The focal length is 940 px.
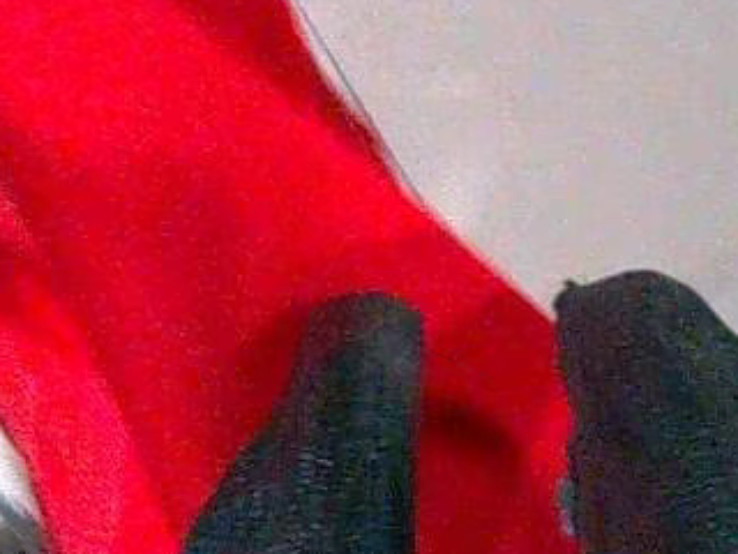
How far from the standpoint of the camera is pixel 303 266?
109mm

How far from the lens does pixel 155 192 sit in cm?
10.5

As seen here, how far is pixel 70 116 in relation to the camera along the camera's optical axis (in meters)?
0.10

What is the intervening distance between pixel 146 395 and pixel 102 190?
2.3cm

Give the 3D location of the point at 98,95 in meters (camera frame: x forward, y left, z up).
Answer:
(0.105, 0.030, 0.020)

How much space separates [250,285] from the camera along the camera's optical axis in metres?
0.11

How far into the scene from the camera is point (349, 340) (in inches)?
3.38

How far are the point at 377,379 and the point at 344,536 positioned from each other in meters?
0.02

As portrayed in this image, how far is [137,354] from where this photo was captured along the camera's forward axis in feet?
0.34

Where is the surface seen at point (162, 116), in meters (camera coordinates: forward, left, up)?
(0.108, 0.024, 0.019)

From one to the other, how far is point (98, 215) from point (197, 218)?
11 millimetres

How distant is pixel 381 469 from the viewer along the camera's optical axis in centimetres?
7.0

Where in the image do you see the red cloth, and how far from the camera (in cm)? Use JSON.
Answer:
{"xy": [146, 238], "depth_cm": 10.4}

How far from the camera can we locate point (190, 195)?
10.7cm
